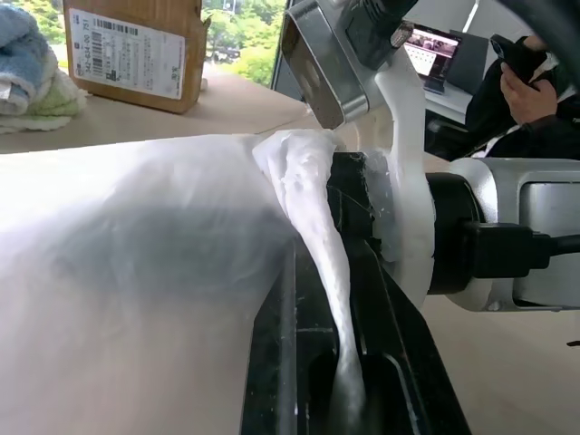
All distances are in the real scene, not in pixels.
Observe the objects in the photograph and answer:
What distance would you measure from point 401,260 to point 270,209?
38mm

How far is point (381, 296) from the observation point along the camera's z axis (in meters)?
0.065

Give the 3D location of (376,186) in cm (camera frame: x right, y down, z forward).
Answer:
(2.4, -0.9, 9.9)

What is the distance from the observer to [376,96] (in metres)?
0.102

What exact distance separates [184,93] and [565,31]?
0.391 meters

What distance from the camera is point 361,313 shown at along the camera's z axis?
0.204 feet

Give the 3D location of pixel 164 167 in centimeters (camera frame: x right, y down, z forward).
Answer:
(-3.1, -1.3, 9.0)

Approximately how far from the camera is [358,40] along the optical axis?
9.7 cm

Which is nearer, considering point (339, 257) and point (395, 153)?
point (339, 257)

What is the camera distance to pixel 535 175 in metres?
0.108

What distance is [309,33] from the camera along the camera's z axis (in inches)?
4.02

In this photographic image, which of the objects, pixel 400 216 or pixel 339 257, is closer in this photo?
pixel 339 257

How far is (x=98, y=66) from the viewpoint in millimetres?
385

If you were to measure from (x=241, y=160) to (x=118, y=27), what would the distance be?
36.0 centimetres

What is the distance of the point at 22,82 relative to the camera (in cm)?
27.6

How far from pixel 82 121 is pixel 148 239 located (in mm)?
325

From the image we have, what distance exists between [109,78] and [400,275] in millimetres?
410

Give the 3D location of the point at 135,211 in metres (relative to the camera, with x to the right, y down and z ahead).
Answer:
(-0.036, -0.002, 0.085)

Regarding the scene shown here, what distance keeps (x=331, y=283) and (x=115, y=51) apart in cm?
41.2

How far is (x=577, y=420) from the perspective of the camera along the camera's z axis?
0.194 m

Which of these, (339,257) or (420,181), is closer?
(339,257)
